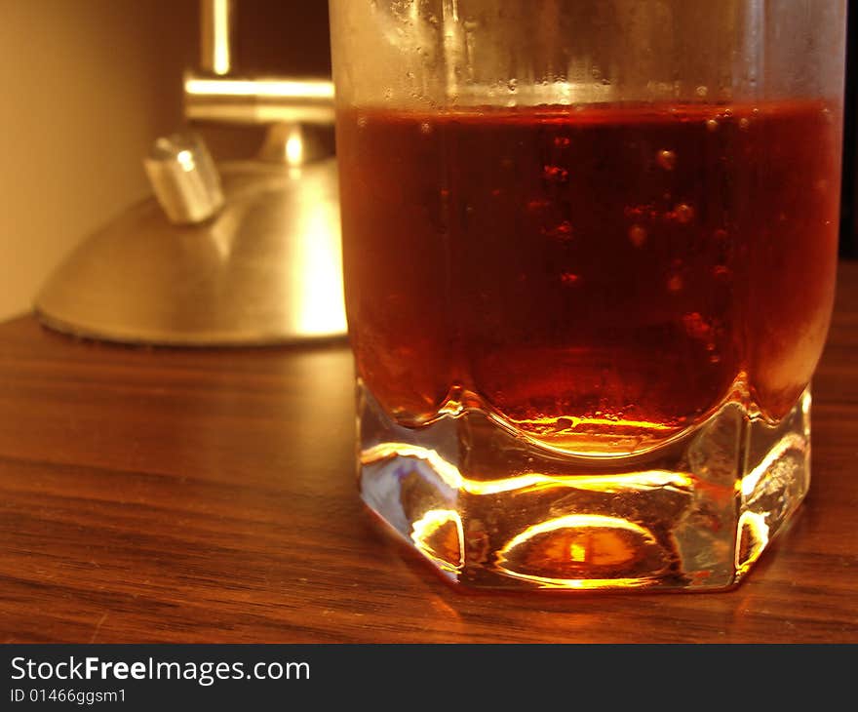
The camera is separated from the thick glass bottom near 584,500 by 27cm.
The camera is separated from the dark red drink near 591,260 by 26cm.
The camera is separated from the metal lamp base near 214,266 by 47cm.
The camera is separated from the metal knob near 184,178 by 47cm.
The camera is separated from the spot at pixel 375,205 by 28cm.
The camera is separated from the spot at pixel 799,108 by 27cm.
